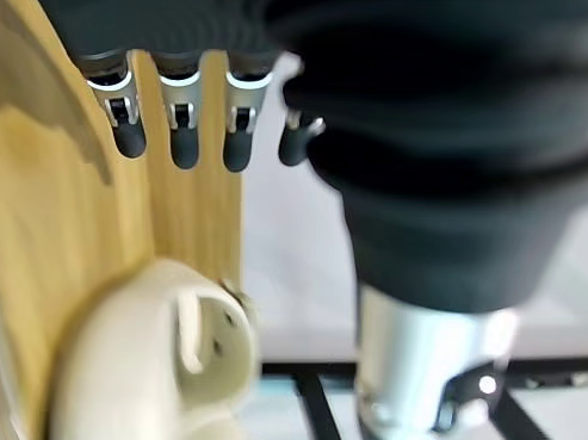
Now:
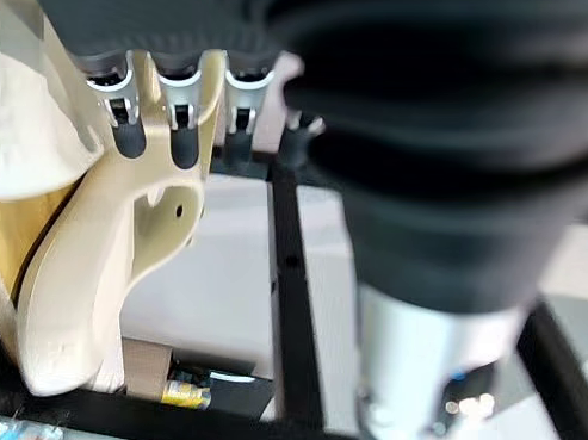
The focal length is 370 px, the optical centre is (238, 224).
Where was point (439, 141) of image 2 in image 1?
on the gripper
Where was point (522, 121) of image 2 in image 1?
on the gripper
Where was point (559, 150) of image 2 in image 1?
on the gripper
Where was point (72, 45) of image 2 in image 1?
on the gripper
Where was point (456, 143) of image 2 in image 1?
on the gripper
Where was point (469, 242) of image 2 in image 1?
on the gripper
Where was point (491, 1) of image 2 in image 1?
on the gripper
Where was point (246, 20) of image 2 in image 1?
on the gripper
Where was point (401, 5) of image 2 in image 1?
on the gripper
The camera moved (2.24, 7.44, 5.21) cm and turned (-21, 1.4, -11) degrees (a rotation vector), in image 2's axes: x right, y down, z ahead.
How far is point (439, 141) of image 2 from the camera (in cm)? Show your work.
Same point in image 1: it moves with the camera, so can't triangulate
Depth ≈ 4.9 cm
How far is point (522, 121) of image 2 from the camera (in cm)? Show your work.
Same point in image 1: it moves with the camera, so can't triangulate
Depth ≈ 4.5 cm
